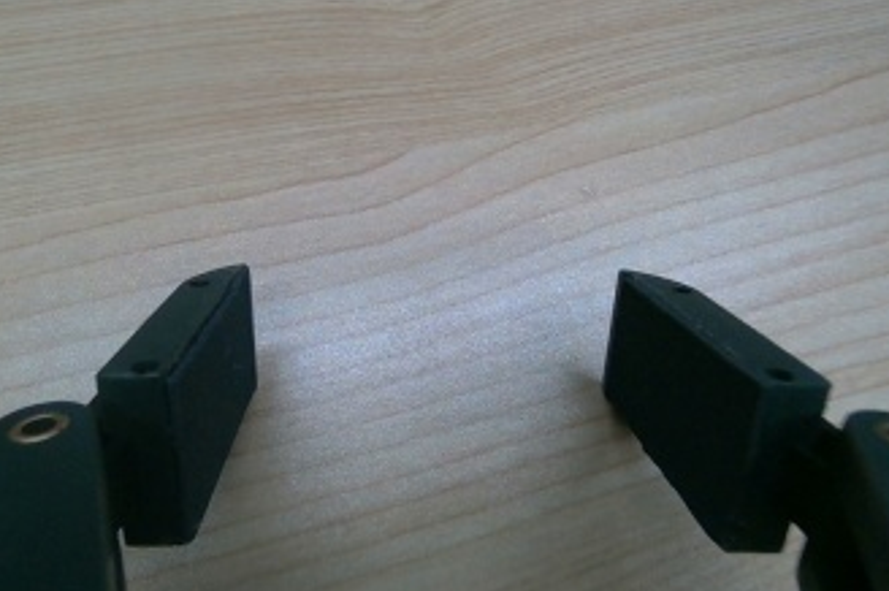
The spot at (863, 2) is zero millimetres above the table.
